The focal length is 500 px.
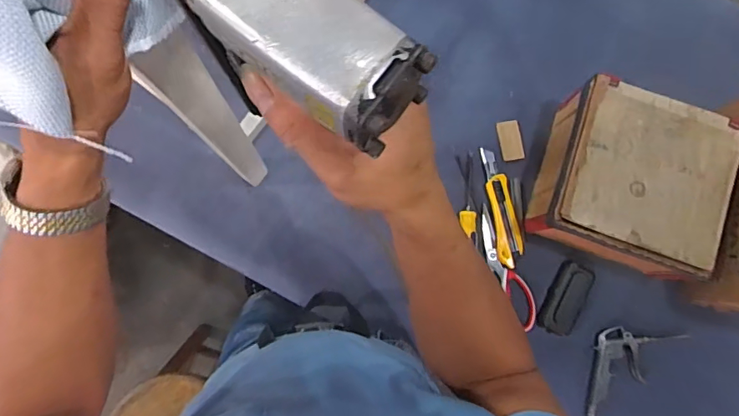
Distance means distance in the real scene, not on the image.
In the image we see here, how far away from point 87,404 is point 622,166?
632 millimetres

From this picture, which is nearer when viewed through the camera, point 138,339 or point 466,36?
point 466,36

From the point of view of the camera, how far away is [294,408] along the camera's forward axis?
0.374 metres

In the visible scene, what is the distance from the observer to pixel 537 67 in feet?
2.616

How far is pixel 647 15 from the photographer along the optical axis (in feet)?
2.542

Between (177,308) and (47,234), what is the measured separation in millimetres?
1281

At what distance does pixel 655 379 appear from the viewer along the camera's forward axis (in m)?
0.721

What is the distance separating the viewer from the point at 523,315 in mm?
744

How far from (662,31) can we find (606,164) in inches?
11.37

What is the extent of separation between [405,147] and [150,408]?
997 millimetres

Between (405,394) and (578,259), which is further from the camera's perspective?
(578,259)

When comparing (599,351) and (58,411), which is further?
(599,351)

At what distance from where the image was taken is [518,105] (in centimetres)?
78.2

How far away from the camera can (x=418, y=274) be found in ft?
1.153

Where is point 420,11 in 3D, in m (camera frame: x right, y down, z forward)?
(0.081, -0.312, 0.789)

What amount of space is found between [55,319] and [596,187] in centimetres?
59.3

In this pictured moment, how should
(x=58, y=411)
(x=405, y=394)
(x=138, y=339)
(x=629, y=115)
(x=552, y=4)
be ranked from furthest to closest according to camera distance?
(x=138, y=339) > (x=552, y=4) > (x=629, y=115) > (x=405, y=394) > (x=58, y=411)

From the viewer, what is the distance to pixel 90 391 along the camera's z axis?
0.361 metres

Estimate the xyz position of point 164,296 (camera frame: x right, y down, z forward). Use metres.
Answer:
(-0.603, 0.261, 1.488)

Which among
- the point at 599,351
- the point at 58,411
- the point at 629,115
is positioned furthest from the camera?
the point at 599,351

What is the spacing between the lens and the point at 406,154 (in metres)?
0.263

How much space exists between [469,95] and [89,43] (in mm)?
614

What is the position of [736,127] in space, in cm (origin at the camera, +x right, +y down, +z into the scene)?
(48.7, -10.6, 64.7)
